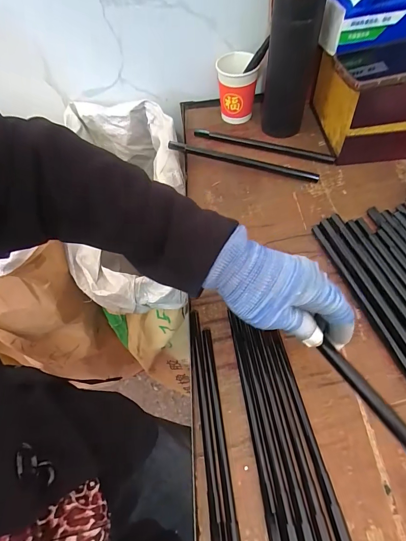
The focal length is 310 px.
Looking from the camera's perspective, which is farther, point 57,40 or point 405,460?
point 57,40

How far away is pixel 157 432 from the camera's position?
1.325 feet

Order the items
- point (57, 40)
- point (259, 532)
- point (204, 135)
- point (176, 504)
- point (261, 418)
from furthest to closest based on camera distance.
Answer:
point (57, 40) → point (204, 135) → point (176, 504) → point (261, 418) → point (259, 532)

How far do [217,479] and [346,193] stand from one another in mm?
379

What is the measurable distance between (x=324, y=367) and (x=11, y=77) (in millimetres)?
648

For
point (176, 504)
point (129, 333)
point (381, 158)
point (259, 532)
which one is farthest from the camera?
point (129, 333)

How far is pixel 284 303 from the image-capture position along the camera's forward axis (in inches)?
8.97

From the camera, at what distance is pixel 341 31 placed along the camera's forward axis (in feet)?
1.26

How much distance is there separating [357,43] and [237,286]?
393mm

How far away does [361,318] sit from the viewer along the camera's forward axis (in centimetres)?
33.0

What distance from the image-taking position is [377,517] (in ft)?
0.79

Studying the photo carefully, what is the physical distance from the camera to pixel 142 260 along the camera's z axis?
28.1 centimetres

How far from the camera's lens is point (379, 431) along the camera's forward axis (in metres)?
0.27

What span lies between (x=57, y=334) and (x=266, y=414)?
466 millimetres

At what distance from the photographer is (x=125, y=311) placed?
0.46 metres

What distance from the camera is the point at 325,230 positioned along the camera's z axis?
38.4cm

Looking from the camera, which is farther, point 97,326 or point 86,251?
point 97,326

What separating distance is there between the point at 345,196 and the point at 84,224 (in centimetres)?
34.5

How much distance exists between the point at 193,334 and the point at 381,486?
207mm

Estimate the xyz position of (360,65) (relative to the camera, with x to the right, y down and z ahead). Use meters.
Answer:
(0.216, -0.282, 0.424)

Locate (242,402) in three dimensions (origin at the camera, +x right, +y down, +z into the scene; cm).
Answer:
(3.7, 12.5, 29.3)

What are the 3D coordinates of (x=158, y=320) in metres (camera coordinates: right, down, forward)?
(-0.078, 0.089, 0.547)

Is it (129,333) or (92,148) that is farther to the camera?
(129,333)
